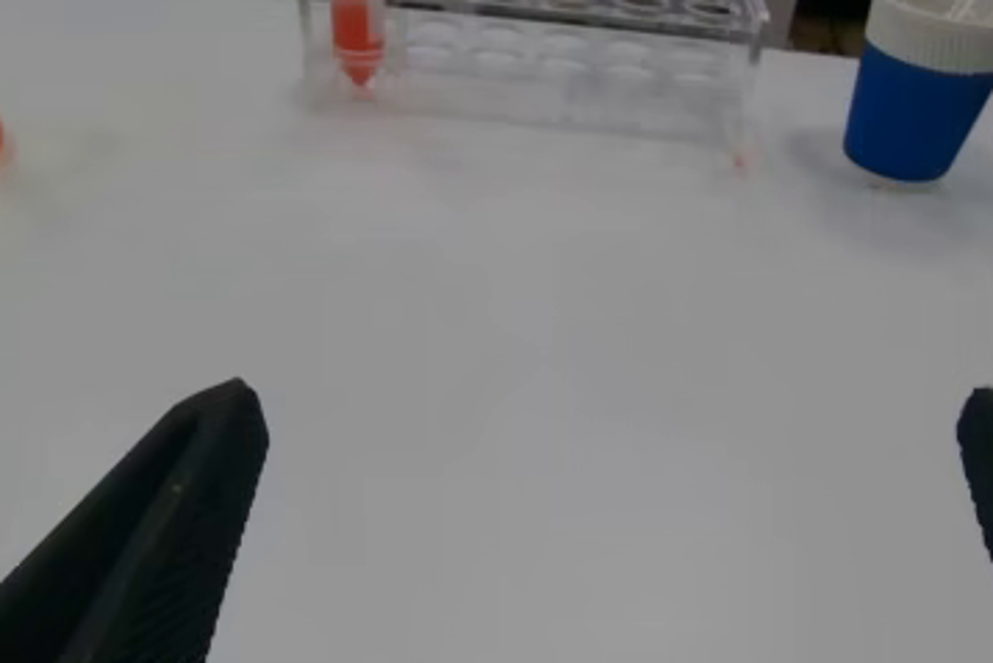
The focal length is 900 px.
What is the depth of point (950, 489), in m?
0.325
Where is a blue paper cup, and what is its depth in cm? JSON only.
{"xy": [936, 59], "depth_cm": 43.0}
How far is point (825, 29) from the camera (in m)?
2.858
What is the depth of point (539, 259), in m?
0.410
